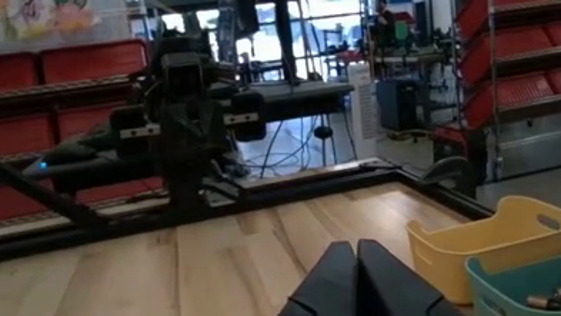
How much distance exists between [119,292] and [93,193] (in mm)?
524

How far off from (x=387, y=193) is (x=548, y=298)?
371 millimetres

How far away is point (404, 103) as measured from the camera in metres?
4.80

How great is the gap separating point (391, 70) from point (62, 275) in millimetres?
4695

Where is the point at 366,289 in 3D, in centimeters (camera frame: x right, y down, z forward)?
(1.5, 2.4, 8.2)

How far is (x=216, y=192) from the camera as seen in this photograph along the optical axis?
765 mm

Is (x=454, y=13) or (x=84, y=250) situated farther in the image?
(x=454, y=13)

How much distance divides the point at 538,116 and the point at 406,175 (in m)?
3.11

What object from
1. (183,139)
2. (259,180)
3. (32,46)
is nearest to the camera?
(183,139)

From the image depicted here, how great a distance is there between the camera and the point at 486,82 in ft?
10.91

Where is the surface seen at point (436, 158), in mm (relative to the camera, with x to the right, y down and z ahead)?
(1221, 2, 3599)

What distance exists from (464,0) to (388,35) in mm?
1522

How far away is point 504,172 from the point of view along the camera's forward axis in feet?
10.99

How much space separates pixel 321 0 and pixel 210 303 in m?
4.85

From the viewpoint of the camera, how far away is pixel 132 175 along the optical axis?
3.353ft

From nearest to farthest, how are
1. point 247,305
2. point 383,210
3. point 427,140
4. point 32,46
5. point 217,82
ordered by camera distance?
point 247,305 → point 217,82 → point 383,210 → point 32,46 → point 427,140

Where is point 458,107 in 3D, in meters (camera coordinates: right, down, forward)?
(1.381, -0.383, 3.558)

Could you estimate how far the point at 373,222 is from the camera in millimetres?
646

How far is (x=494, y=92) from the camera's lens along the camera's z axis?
325.7 centimetres

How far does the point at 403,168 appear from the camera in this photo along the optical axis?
820 millimetres

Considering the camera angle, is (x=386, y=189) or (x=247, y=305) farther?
(x=386, y=189)

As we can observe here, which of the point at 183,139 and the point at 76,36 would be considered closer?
the point at 183,139

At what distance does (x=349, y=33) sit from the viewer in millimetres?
4956
